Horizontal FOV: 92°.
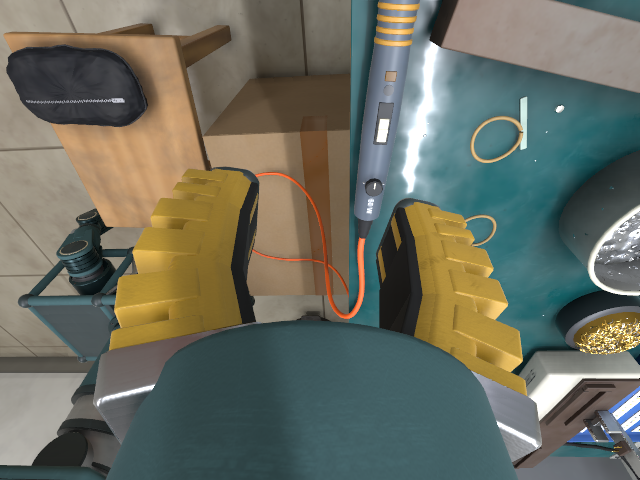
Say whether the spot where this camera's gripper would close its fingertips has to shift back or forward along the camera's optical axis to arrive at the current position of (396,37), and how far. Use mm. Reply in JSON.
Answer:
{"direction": "forward", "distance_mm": 39}

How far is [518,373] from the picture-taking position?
0.413 meters

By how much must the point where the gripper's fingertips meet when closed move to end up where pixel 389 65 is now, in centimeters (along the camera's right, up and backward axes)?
(3.6, 9.0, -4.6)

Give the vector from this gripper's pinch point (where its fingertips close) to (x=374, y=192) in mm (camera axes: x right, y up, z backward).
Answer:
(36, 30, -92)

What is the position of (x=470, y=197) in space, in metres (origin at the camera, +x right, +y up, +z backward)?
(0.117, 0.033, -0.241)

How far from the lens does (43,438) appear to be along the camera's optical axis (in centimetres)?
157.4

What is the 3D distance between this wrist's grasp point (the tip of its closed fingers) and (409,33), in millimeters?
118

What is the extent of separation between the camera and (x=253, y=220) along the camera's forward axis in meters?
0.112

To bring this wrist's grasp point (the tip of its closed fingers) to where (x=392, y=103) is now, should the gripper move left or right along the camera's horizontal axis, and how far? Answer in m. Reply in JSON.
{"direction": "right", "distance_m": 0.040}

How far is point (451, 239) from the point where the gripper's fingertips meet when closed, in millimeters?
45

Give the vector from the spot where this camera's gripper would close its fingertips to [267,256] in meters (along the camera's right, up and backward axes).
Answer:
(-0.125, -0.042, -0.618)

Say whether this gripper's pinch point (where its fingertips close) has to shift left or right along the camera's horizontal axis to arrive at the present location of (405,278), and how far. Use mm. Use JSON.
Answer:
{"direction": "right", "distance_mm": 24}

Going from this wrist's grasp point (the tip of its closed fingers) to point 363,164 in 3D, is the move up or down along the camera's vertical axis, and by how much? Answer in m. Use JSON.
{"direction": "up", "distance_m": 0.048}

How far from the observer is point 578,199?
23.0 cm

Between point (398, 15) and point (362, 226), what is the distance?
13.5 cm

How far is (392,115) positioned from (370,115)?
0.042 feet

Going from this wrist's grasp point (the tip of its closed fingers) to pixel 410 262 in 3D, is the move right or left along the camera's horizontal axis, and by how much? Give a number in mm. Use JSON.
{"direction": "right", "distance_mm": 26}

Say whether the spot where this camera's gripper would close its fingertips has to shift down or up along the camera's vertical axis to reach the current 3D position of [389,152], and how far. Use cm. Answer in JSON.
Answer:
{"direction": "up", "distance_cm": 5.4}

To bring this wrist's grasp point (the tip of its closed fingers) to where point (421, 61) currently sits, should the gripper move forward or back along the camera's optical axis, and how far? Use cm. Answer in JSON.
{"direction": "forward", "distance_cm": 6.4}

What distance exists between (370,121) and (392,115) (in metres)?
0.013
